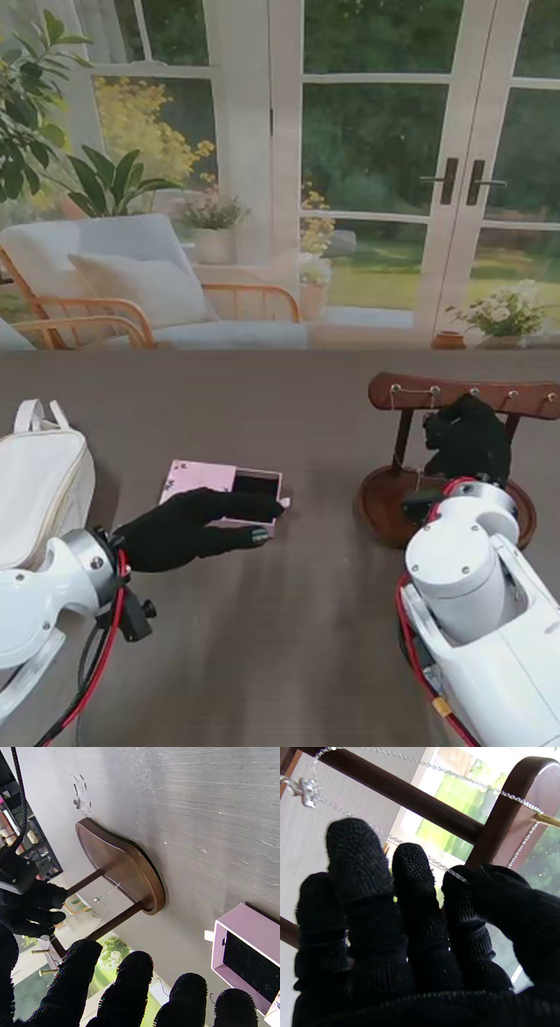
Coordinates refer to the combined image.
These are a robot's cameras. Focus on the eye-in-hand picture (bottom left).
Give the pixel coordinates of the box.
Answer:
[260, 961]

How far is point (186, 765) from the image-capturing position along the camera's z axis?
19.9 centimetres

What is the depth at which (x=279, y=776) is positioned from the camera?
15.5 cm

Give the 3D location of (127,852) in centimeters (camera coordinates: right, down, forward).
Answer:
(-1.9, -4.5, 33.3)

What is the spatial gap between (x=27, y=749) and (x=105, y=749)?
0.327 m

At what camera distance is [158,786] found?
0.237 metres

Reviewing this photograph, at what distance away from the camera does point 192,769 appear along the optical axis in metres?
0.197

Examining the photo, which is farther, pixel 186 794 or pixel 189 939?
pixel 189 939

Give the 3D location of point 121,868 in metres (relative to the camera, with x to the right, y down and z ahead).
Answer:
(-0.031, -0.028, 0.384)

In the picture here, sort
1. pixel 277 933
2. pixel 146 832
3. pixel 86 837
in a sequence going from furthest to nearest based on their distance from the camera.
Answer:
pixel 86 837 > pixel 146 832 > pixel 277 933

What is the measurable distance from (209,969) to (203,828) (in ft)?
0.711

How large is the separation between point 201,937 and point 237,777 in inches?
7.95

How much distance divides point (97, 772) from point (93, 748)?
1.23 inches

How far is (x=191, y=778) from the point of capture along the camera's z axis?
202mm

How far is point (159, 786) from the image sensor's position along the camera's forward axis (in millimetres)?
236

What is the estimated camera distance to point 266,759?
15.5cm

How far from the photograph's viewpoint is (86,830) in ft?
1.346

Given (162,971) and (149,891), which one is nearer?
(149,891)
